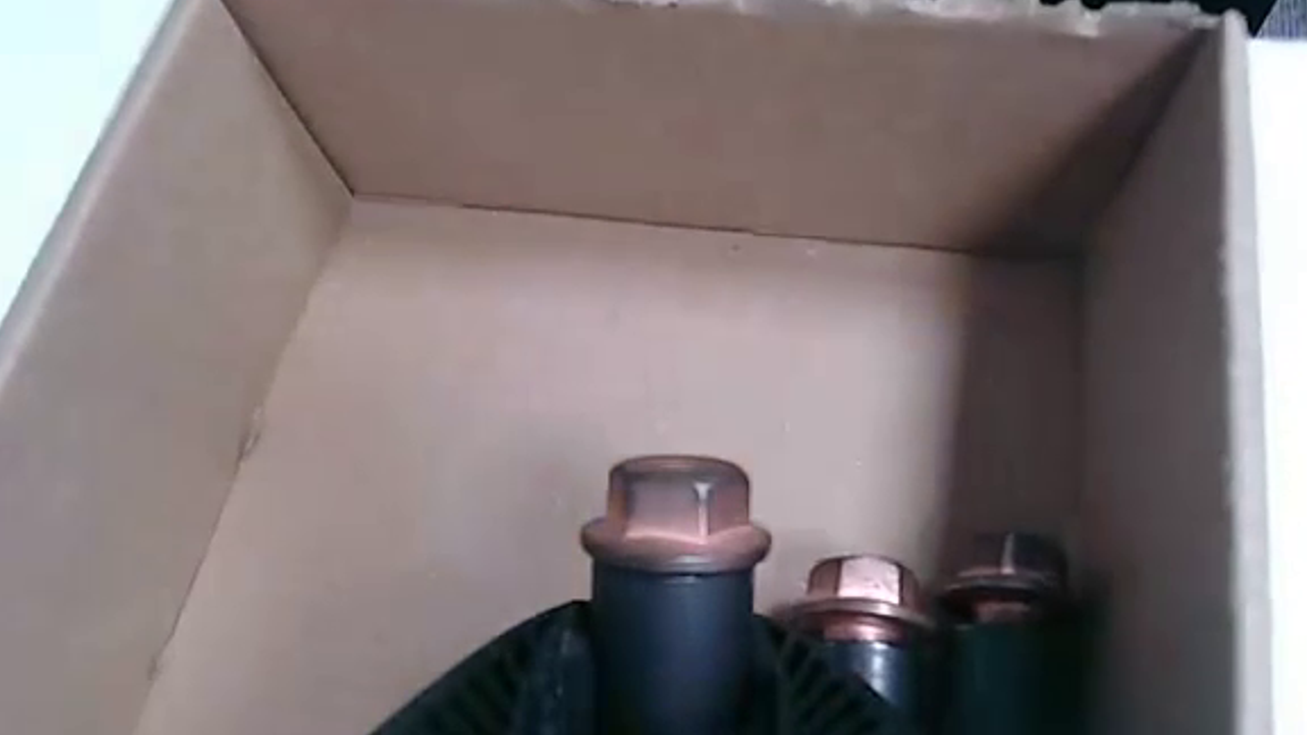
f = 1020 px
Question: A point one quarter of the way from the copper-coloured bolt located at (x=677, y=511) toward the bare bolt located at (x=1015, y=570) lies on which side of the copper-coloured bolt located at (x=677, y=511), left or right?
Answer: right

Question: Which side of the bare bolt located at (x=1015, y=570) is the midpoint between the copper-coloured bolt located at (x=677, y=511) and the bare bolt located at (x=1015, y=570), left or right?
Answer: left

